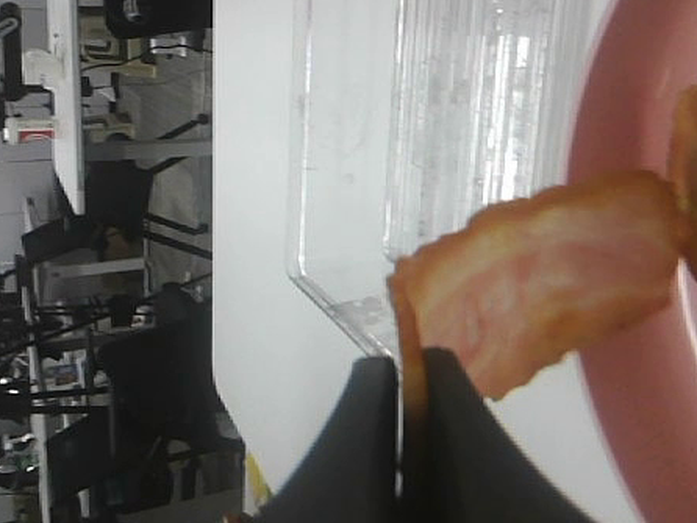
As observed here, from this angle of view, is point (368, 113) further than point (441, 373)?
Yes

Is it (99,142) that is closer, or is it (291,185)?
(291,185)

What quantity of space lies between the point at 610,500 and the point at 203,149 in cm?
219.9

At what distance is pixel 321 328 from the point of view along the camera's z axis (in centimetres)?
49.0

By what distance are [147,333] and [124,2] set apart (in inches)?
35.48

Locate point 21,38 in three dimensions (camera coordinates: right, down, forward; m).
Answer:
(-0.892, -0.612, 2.167)

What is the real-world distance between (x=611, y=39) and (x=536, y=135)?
0.076 metres

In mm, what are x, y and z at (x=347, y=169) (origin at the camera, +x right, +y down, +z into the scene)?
(0, -49, 413)

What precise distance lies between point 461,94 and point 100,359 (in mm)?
1721

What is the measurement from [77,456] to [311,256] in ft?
6.244

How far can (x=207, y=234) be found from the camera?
3338 millimetres

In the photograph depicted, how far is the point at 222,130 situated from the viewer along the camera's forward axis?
0.656 metres

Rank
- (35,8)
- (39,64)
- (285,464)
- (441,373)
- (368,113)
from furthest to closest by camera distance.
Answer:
(35,8) → (39,64) → (285,464) → (368,113) → (441,373)

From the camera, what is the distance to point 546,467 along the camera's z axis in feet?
0.944

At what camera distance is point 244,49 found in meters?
0.584

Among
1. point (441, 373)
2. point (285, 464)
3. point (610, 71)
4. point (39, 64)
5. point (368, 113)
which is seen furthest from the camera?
point (39, 64)

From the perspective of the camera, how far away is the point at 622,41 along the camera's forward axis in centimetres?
19.7

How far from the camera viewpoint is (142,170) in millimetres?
2692

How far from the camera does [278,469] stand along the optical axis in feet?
1.939

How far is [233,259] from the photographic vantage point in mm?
659

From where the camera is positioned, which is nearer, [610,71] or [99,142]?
[610,71]

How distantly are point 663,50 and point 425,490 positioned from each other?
148mm

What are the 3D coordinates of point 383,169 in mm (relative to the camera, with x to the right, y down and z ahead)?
(17, -45, 382)
